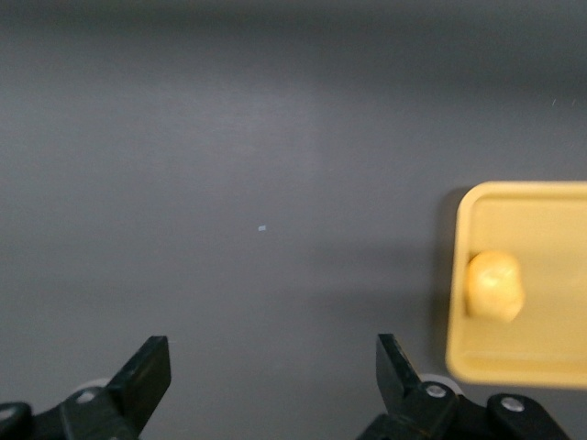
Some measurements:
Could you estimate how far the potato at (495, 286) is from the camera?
42.7 cm
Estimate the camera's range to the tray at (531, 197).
44.8 cm
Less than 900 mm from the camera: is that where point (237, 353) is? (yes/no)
Yes
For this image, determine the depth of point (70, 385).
54.6 cm
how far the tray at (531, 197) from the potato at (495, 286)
12.6 cm
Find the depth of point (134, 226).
50.2 cm
